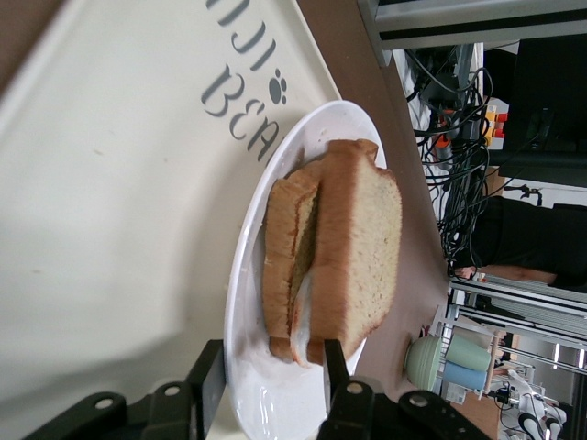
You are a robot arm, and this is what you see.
Centering the claw on the round white plate at <267, 395> means moving it 0.7 centimeters to the left and 4.5 centimeters down.
The gripper is lined up with the cream bear-printed tray at <120, 182> once it moves 5.6 centimeters to the left and 8.0 centimeters up.
In camera coordinates, the round white plate at <267, 395> has a depth of 21.3 centimeters.
